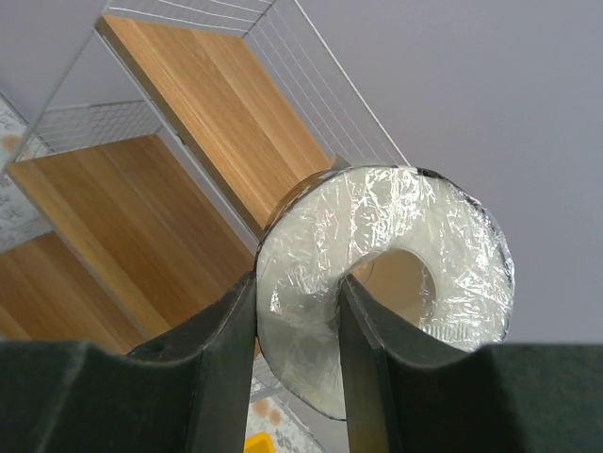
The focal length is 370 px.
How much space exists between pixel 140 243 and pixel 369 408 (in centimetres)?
35.1

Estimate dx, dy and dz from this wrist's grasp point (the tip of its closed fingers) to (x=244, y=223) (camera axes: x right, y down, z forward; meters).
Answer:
(-0.039, -0.024, 0.112)

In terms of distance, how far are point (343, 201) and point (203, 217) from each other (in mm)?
361

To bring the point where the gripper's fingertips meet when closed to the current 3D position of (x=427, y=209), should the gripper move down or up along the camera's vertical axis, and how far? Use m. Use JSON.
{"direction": "up", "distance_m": 0.027}

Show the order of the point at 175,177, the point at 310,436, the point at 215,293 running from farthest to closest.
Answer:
the point at 310,436, the point at 175,177, the point at 215,293

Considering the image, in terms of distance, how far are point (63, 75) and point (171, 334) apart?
27.3cm

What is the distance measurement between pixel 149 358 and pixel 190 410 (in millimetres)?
13

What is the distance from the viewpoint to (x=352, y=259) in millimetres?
133

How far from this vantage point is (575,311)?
47.9 centimetres

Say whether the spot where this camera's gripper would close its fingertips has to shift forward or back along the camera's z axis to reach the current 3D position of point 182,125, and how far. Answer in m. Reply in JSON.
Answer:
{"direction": "forward", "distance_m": 0.101}

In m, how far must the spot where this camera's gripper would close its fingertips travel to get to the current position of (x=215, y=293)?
0.290

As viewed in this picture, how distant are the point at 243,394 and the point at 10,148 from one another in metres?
0.676

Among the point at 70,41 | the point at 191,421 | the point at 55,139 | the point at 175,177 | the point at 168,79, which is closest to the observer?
the point at 191,421

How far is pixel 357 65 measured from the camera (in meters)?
0.430

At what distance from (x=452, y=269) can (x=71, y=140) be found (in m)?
0.676

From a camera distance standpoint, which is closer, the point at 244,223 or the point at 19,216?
the point at 244,223

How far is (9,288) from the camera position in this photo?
0.477 meters

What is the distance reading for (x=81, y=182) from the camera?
36.1 cm

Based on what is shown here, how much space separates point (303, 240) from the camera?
132 mm

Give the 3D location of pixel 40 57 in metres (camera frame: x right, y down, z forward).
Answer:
(-0.406, -0.268, 0.567)

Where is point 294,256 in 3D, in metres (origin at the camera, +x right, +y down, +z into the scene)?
(-0.003, 0.009, 0.132)

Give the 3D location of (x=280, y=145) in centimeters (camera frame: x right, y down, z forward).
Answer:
(-2.0, -7.8, 34.2)

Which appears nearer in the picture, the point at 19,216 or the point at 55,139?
the point at 19,216

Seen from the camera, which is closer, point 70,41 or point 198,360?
point 198,360

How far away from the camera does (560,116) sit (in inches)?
15.45

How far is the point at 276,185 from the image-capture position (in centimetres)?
30.2

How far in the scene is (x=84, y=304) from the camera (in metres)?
0.535
